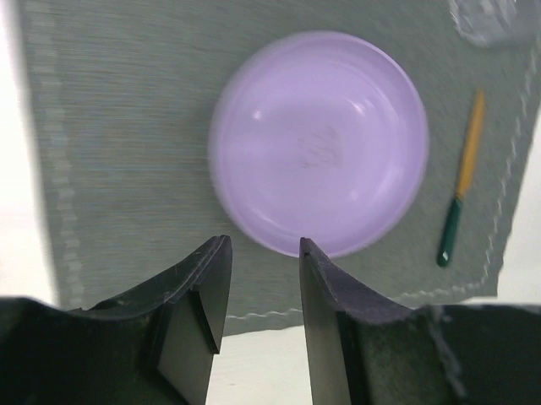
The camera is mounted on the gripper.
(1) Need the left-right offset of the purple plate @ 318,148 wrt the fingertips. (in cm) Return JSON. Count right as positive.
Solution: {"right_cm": 4}
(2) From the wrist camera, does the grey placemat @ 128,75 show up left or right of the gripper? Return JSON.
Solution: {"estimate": "left"}
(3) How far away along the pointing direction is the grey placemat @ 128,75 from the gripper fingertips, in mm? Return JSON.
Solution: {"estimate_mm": 170}
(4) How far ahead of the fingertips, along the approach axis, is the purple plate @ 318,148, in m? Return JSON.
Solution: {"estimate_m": 0.16}
